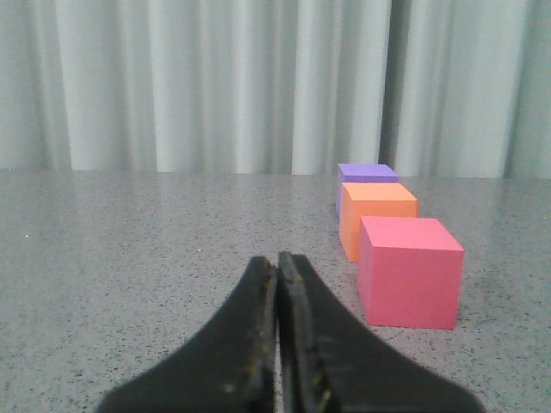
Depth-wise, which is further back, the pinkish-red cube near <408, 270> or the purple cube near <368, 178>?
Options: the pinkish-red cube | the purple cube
the purple cube
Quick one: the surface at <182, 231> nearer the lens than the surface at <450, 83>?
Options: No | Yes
Yes
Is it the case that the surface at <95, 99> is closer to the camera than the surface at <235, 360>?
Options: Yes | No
No
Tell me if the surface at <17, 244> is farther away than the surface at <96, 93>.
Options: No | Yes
No
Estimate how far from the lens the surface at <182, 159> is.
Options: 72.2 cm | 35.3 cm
72.2 cm
